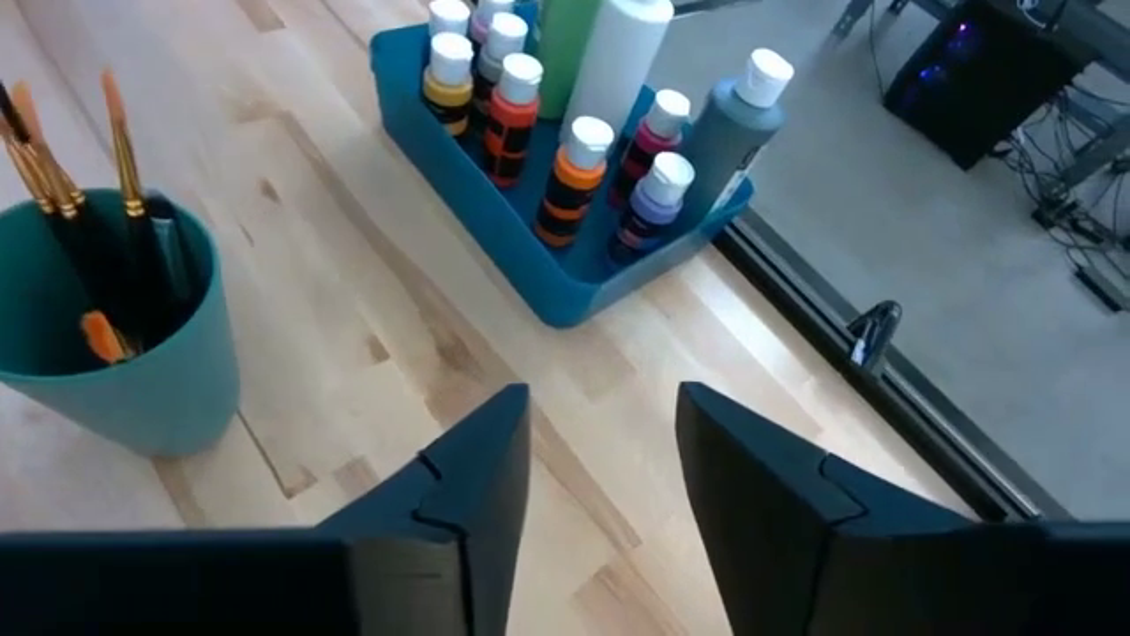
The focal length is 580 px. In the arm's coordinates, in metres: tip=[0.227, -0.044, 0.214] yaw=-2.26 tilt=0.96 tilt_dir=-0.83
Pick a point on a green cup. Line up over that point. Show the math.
Green cup: at (154, 403)
Going straight down, the gripper lands at: (495, 590)
Error right in the image ≈ -0.149 m
Error up in the image ≈ 0.051 m
Image right, in the arm's axes = (cos(yaw), sin(yaw)) = (cos(-2.26), sin(-2.26)) = (-0.636, -0.772)
Image up, in the arm's axes = (-sin(yaw), cos(yaw)) = (0.772, -0.636)
Move = error right × image right + error up × image up = -0.149 × (-0.636, -0.772) + 0.051 × (0.772, -0.636) = (0.134, 0.083) m
New position = tip + move = (0.227, -0.044) + (0.134, 0.083) = (0.361, 0.039) m
Distance to move = √(0.134² + 0.083²) = 0.158 m
Lined up to begin with (within 0.02 m)? 0.158 ≥ 0.02, so no
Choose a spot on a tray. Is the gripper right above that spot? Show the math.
Tray: at (567, 281)
Going straight down, the gripper lands at: (495, 590)
Error right in the image ≈ 0.025 m
Error up in the image ≈ 0.160 m
Image right, in the arm's axes = (cos(yaw), sin(yaw)) = (cos(-2.26), sin(-2.26)) = (-0.636, -0.772)
Image up, in the arm's axes = (-sin(yaw), cos(yaw)) = (0.772, -0.636)
Move = error right × image right + error up × image up = 0.025 × (-0.636, -0.772) + 0.160 × (0.772, -0.636) = (0.108, -0.121) m
New position = tip + move = (0.227, -0.044) + (0.108, -0.121) = (0.335, -0.165) m
Distance to move = √(0.108² + (-0.121)²) = 0.162 m
Lined up (within 0.02 m)? 0.162 ≥ 0.02, so no
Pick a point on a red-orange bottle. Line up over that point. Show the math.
Red-orange bottle: at (516, 103)
Going straight down, the gripper lands at: (495, 590)
Error right in the image ≈ -0.014 m (measured in the arm's xy plane; from this camera angle, the point appears right of the landing spot)
Error up in the image ≈ 0.288 m
Image right, in the arm's axes = (cos(yaw), sin(yaw)) = (cos(-2.26), sin(-2.26)) = (-0.636, -0.772)
Image up, in the arm's axes = (-sin(yaw), cos(yaw)) = (0.772, -0.636)
Move = error right × image right + error up × image up = -0.014 × (-0.636, -0.772) + 0.288 × (0.772, -0.636) = (0.231, -0.172) m
New position = tip + move = (0.227, -0.044) + (0.231, -0.172) = (0.458, -0.216) m
Distance to move = √(0.231² + (-0.172)²) = 0.288 m
Lined up to begin with (within 0.02 m)? 0.288 ≥ 0.02, so no
